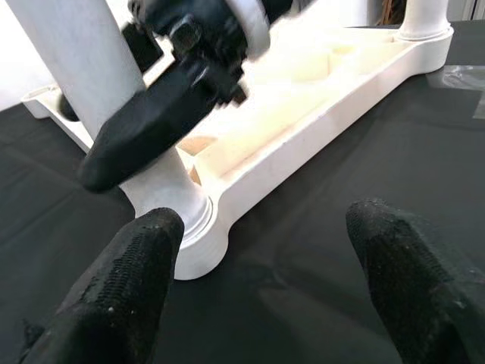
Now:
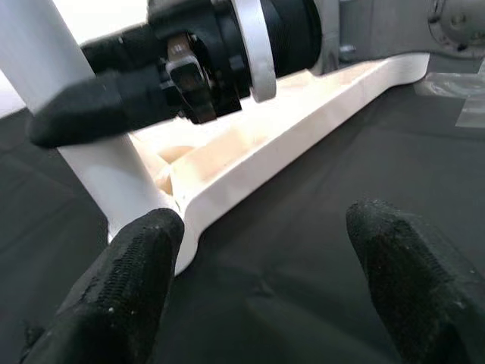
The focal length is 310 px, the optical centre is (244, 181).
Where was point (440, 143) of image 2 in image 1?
[459, 135]
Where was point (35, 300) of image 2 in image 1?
[40, 294]
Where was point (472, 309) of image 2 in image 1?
on the gripper
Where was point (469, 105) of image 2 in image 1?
out of view
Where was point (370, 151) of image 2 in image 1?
[385, 143]
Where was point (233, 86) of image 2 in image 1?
moved
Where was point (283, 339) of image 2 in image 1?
[305, 334]
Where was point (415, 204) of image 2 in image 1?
[437, 196]
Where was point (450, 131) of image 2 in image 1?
[468, 123]
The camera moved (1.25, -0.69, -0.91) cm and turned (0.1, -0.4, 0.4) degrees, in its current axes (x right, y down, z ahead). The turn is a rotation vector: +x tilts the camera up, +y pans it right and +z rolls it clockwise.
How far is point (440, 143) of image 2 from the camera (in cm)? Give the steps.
Same point in image 1: (459, 135)
Lens distortion: small
Without the rotation = (459, 135) rotated by (-0.1, 0.4, -0.4) degrees = (462, 134)
Disparity in x = 462 - 440 = 22 px
Pixels from centre = 462 - 244 = 218 px
Depth = (focal length * move right - pixels from centre * move ahead) / disparity = (310 * 1.25 - 218 * (-0.91)) / 22 = (387.5 - (-198.38)) / 22 = 585.88 / 22 = 26.6 cm
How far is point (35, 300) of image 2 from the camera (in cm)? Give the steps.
Same point in image 1: (40, 294)
Lens distortion: small
Without the rotation = (40, 294) rotated by (-0.1, 0.4, -0.4) degrees = (44, 296)
Disparity in x = 44 - 35 = 9 px, too small to triangulate
Estimated depth ~ 23.4 cm
